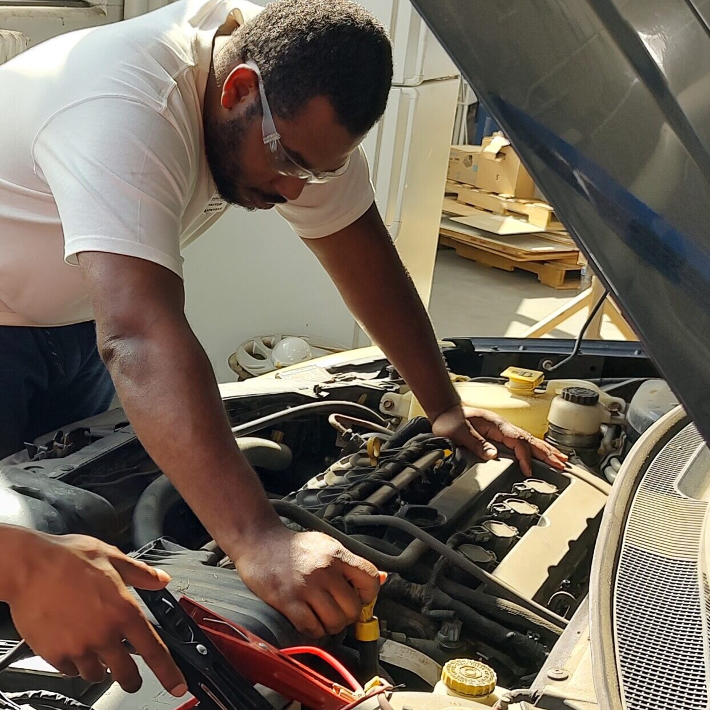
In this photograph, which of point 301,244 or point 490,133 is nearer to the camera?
point 301,244

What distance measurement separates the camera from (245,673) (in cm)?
109

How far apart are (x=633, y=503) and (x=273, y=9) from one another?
1039 mm

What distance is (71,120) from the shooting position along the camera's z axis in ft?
4.90

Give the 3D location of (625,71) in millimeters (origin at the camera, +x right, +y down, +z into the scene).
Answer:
(210, -220, 697)

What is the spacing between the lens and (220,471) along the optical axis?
132cm

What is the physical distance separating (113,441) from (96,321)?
0.37m

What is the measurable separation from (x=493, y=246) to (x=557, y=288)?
56 cm

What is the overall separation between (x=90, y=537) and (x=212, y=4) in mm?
1284

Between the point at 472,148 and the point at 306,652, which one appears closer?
the point at 306,652

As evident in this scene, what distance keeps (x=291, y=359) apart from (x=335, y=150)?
103 inches

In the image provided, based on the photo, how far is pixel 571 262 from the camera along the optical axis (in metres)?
6.53

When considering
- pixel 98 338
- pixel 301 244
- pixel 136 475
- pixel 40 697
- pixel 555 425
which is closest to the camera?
pixel 40 697

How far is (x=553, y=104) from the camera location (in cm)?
72

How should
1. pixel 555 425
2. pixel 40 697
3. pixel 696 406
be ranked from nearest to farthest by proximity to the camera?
pixel 696 406 → pixel 40 697 → pixel 555 425

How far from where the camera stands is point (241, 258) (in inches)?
171

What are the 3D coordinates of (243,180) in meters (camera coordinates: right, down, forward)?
(-0.21, -0.32, 1.66)

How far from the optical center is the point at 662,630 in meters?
1.08

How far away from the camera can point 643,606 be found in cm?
112

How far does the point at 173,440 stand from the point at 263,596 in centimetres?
27

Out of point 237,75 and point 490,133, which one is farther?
point 490,133

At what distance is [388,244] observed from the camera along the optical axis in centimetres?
212

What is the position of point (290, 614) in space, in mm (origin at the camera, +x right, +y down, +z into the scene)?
(-85, 344, 1193)
